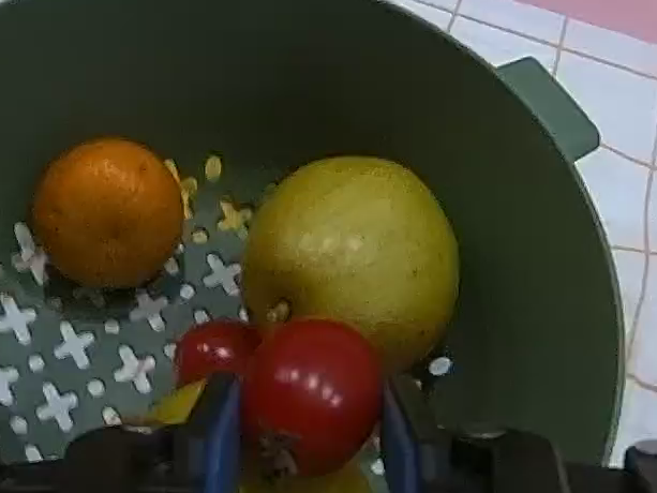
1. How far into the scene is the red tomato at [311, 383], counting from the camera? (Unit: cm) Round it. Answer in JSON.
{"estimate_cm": 14}
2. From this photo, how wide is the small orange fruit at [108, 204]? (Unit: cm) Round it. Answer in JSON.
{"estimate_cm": 5}
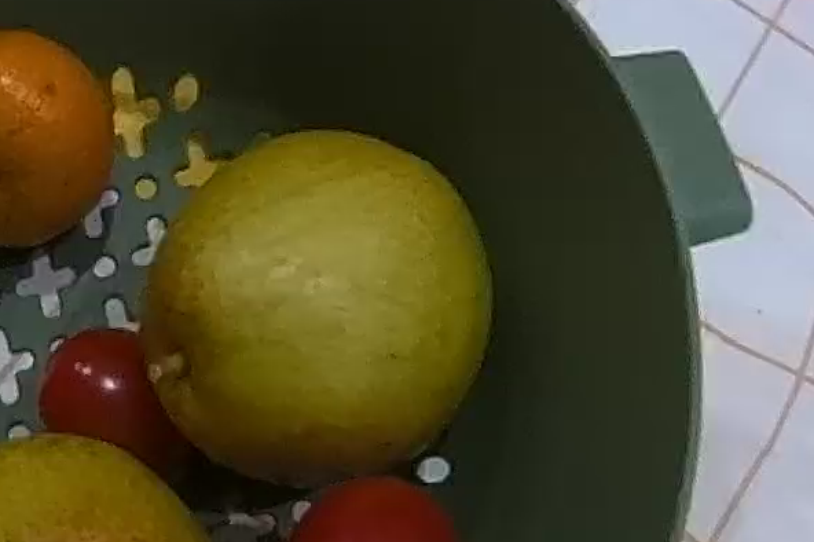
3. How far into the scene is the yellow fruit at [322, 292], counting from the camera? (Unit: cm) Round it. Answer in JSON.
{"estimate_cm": 16}
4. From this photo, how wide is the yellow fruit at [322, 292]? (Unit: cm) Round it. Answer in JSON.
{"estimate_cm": 6}
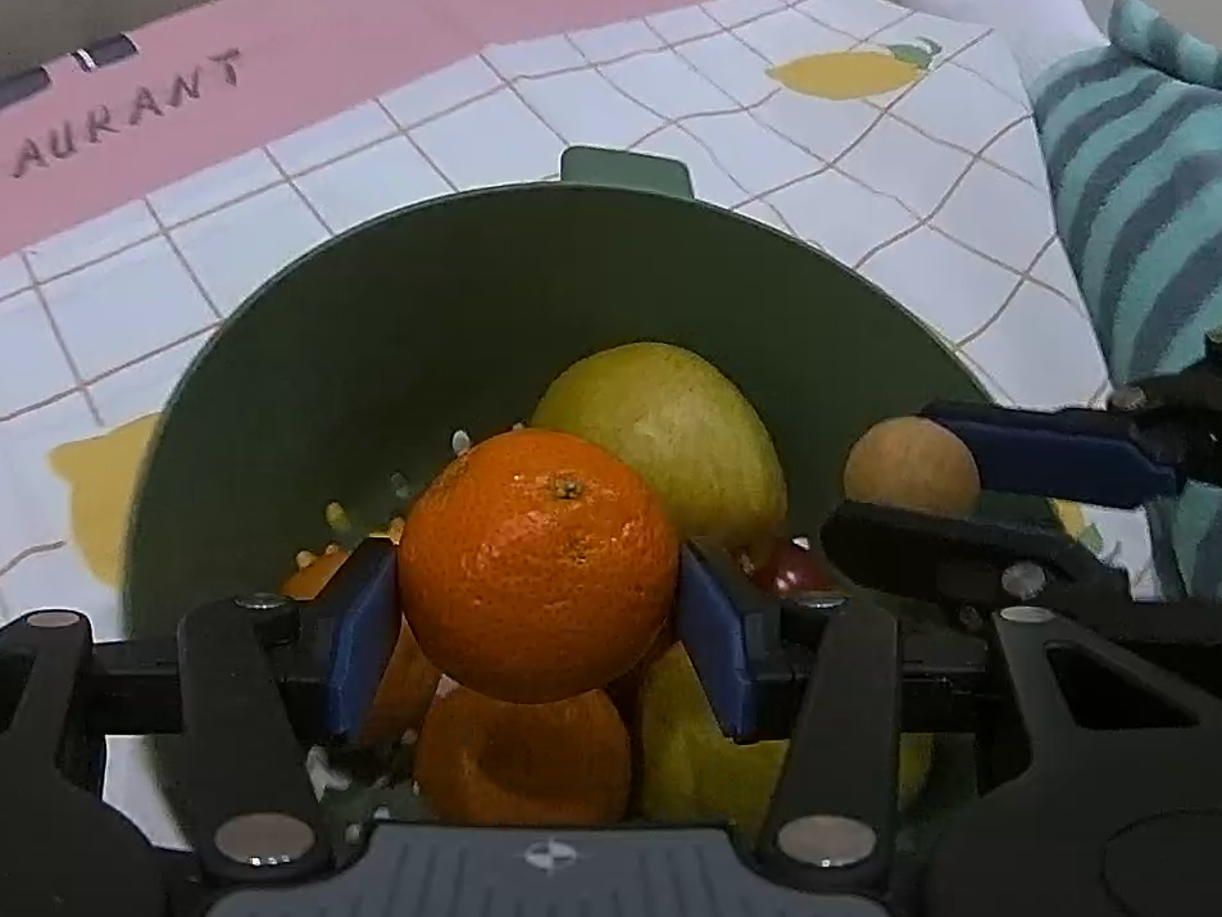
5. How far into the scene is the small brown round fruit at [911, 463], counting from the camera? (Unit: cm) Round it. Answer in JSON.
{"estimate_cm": 17}
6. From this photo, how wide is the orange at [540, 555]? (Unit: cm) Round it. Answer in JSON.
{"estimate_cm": 4}
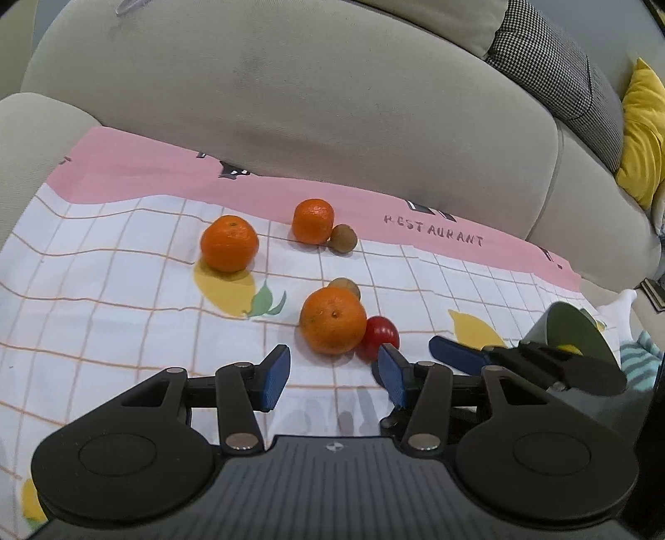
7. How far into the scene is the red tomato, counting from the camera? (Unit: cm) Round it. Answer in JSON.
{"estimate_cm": 22}
